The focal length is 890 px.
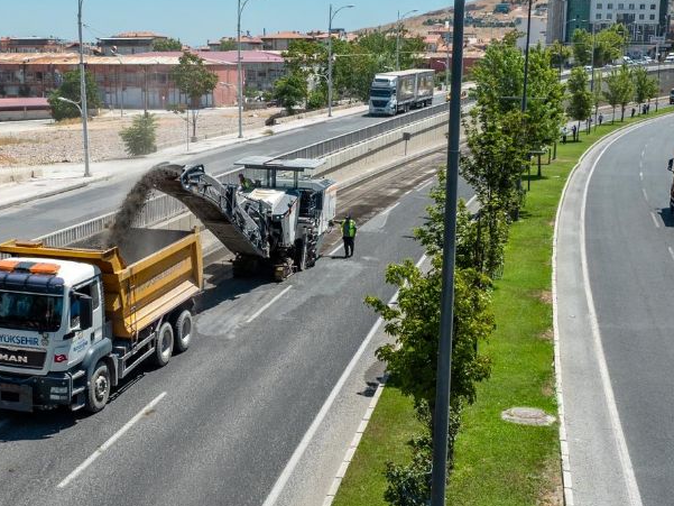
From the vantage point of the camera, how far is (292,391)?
18500 millimetres

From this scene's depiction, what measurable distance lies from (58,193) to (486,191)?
77.4 feet

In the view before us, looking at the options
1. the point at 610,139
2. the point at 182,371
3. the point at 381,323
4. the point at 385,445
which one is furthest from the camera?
the point at 610,139

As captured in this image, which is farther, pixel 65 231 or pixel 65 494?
pixel 65 231

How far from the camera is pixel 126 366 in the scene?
18.0 m

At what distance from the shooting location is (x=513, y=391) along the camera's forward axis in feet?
59.7

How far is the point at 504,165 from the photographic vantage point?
25520mm

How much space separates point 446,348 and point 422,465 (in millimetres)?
2596

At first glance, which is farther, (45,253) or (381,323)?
(381,323)

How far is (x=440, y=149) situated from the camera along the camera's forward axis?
217 feet

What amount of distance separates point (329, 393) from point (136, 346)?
4.12 m

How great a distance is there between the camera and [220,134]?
70.4m

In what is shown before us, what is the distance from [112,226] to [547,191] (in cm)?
2941

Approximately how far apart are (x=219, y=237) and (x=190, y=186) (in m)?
4.61

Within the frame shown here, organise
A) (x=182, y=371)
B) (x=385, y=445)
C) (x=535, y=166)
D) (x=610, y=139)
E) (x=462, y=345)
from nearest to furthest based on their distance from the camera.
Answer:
(x=462, y=345) < (x=385, y=445) < (x=182, y=371) < (x=535, y=166) < (x=610, y=139)

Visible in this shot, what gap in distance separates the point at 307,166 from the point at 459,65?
18.2 metres

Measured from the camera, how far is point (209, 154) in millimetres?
55370

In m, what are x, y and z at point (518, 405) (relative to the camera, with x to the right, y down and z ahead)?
(3.51, 2.95, 17.44)

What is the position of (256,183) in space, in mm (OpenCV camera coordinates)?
(-2660, -2290, 29125)

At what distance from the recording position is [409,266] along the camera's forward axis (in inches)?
552

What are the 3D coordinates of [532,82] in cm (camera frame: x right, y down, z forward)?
(995, -871, 4599)

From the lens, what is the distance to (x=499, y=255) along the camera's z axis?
23432 millimetres

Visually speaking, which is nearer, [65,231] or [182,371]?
[182,371]
